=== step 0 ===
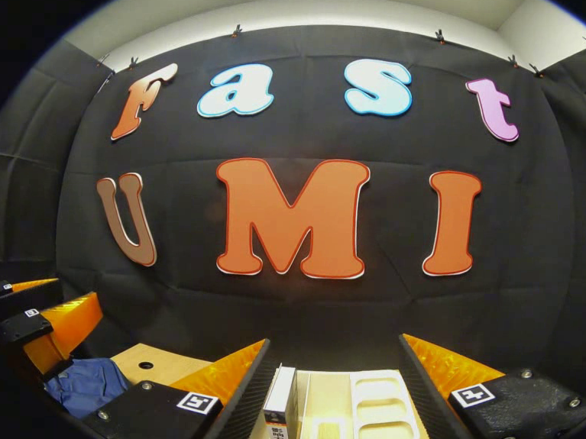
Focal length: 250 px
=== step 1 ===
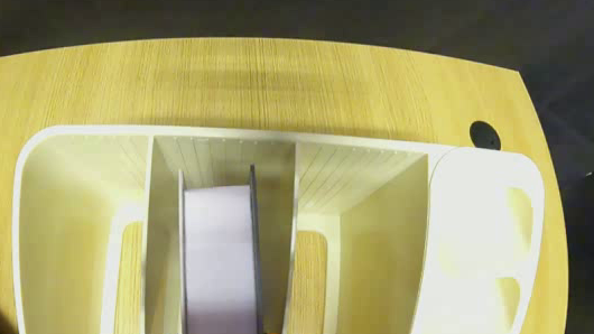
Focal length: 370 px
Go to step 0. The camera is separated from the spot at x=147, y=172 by 598 mm.
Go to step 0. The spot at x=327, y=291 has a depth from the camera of 554 mm.
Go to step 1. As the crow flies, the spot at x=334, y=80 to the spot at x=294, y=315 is 301 mm.
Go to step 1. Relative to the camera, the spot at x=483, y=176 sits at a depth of 218 mm.
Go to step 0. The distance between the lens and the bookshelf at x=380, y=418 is 245 mm.
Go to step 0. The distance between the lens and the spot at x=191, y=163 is 578 mm.
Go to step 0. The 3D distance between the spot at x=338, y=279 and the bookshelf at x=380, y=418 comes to 357 mm.
